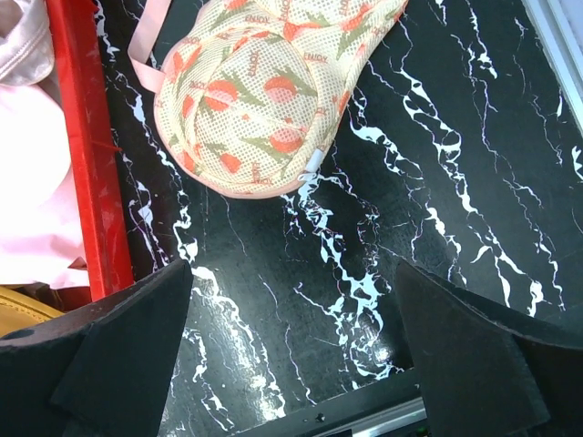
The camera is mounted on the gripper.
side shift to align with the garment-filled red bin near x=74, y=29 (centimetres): left by 19
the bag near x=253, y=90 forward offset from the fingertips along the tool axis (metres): 0.21
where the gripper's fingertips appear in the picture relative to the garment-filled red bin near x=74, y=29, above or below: below
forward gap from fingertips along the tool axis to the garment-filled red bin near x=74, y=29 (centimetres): 25
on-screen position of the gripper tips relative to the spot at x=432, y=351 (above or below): above
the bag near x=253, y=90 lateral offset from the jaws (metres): left by 0.03
